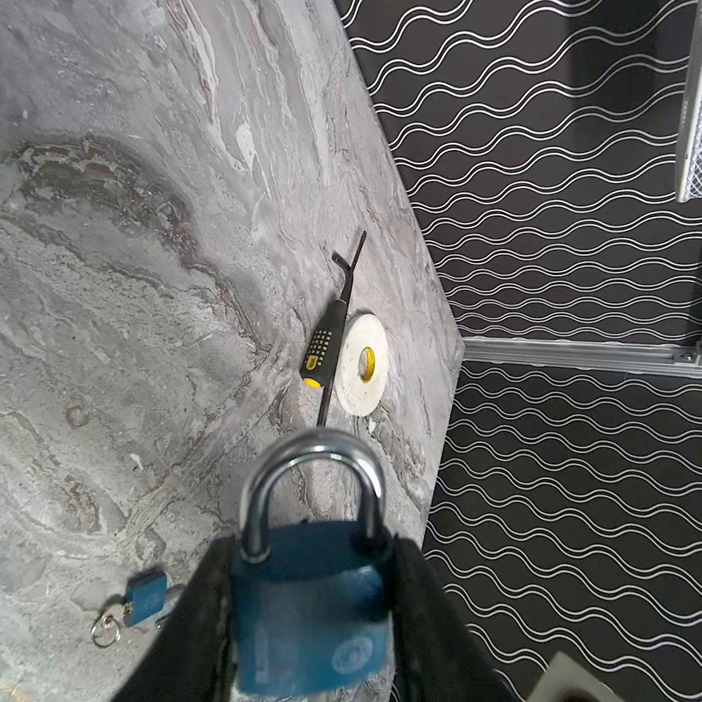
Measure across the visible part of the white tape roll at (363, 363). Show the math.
Real size ≈ 12.1 cm
Opposite edges: (353, 415), (373, 314)
Size in the image = √((373 − 353)² + (415 − 314)²) = 103 px
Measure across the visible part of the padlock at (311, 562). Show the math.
Real size ≈ 3.3 cm
Opposite edges: (232, 562), (390, 562)
Size in the image = 390 − 232 = 158 px
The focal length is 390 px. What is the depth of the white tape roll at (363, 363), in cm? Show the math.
Distance = focal length × real size / size in the image = 390 × 12.1 / 103 = 45.8 cm
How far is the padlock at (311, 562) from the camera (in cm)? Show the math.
Distance = focal length × real size / size in the image = 390 × 3.3 / 158 = 8.1 cm
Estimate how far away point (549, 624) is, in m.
0.584
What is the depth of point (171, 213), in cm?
27.9
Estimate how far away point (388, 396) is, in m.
0.568
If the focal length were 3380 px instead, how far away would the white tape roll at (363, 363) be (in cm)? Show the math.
Distance = focal length × real size / size in the image = 3380 × 12.1 / 103 = 397.1 cm
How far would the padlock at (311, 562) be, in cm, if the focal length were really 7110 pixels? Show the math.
Distance = focal length × real size / size in the image = 7110 × 3.3 / 158 = 148.5 cm
